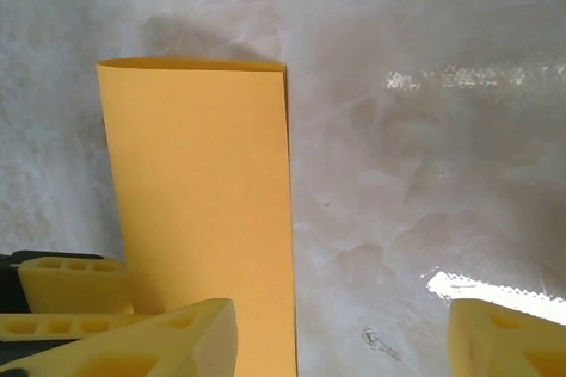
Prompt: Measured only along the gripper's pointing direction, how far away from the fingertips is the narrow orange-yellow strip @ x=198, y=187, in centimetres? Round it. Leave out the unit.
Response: 7

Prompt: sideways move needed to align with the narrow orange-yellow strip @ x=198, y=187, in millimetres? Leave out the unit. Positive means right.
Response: -50

